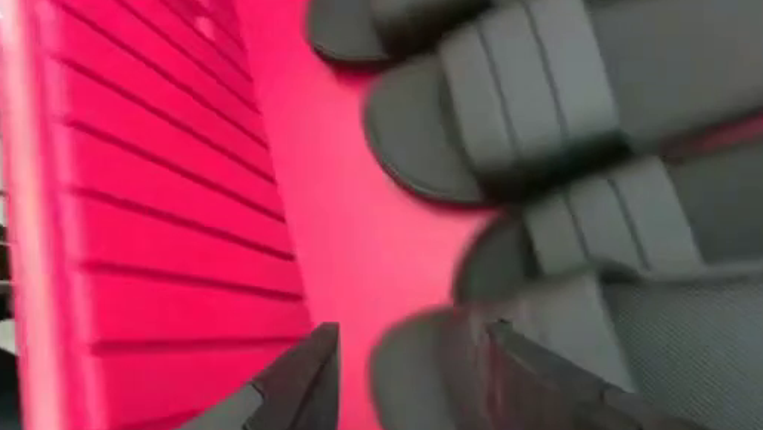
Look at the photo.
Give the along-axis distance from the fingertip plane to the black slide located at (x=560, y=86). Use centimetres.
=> It's 17.0 centimetres.
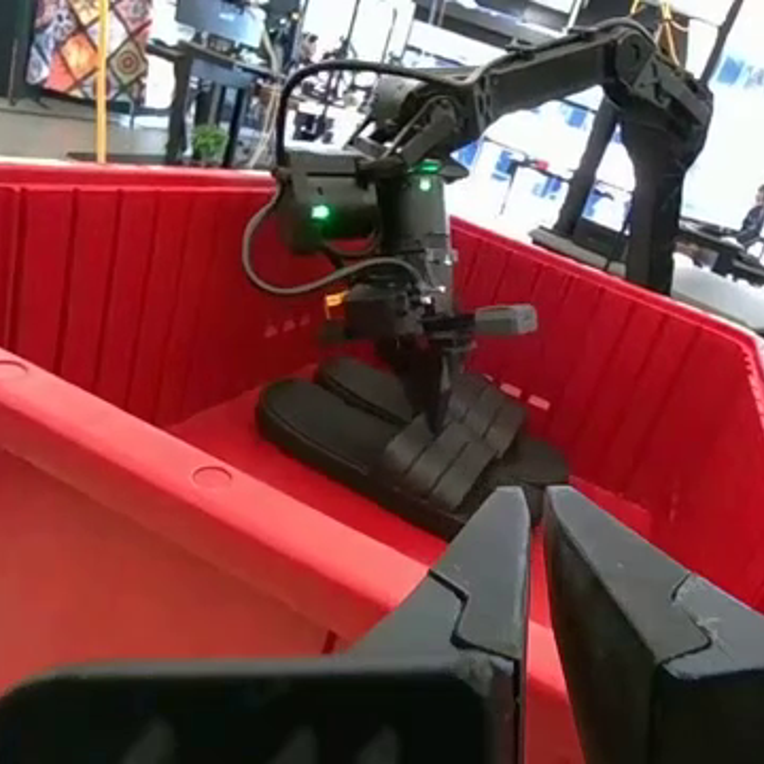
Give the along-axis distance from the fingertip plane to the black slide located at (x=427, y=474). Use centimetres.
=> It's 38.0 centimetres.
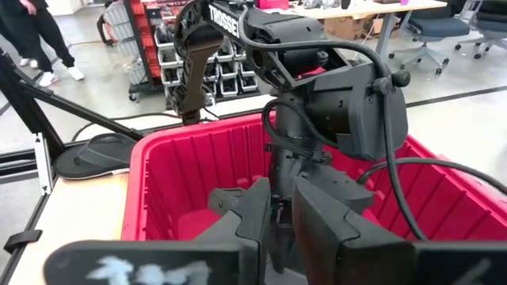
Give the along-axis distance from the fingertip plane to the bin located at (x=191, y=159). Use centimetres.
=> It's 33.3 centimetres.
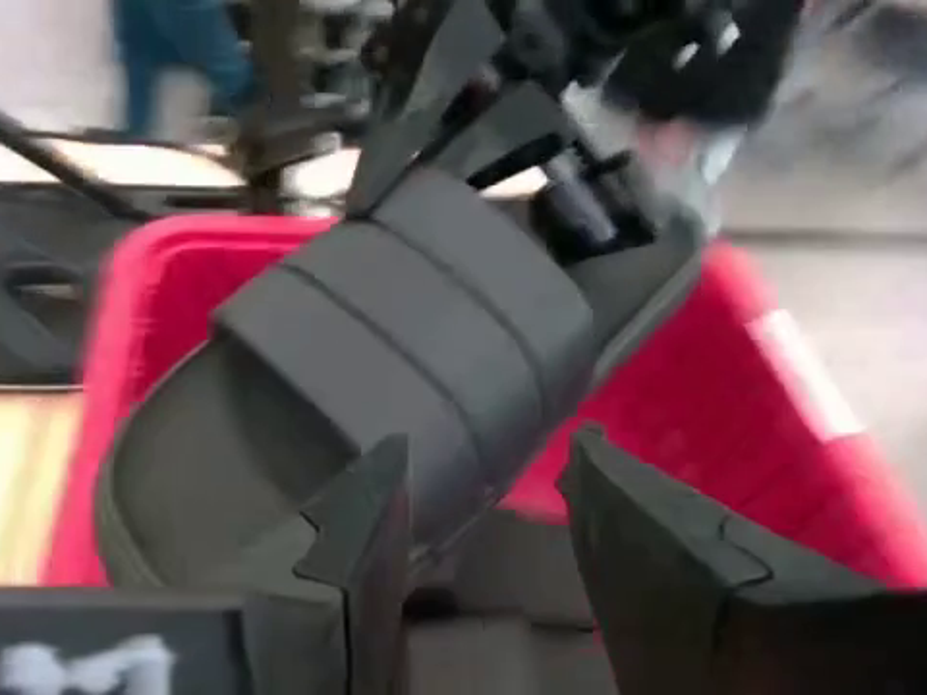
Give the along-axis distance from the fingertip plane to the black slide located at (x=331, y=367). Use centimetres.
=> It's 6.4 centimetres.
